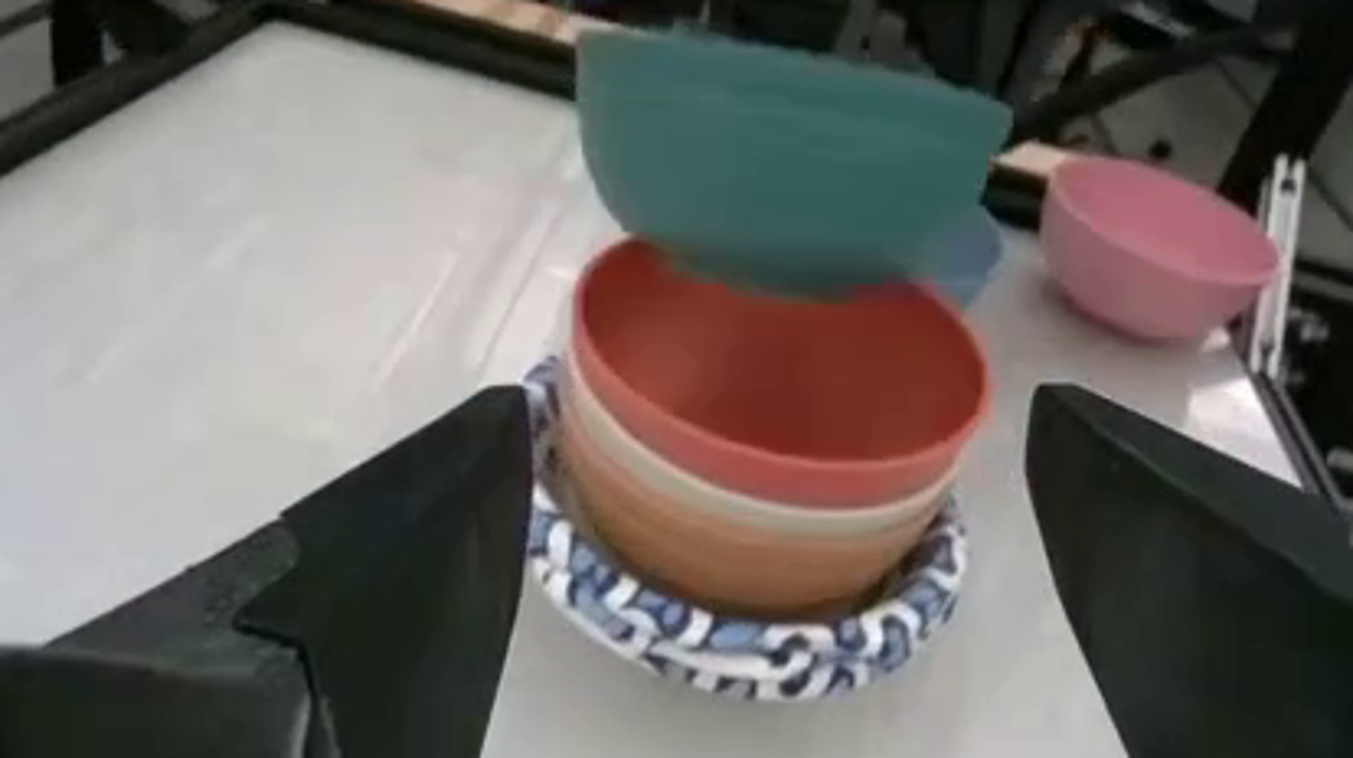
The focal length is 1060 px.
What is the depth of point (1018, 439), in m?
0.58
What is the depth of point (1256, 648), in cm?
7.0
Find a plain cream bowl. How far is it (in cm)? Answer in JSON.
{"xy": [772, 517], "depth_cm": 33.2}
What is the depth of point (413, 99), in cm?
77.0
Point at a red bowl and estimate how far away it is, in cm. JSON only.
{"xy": [799, 396], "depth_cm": 44.7}
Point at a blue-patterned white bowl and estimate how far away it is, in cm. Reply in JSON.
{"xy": [743, 658], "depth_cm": 34.1}
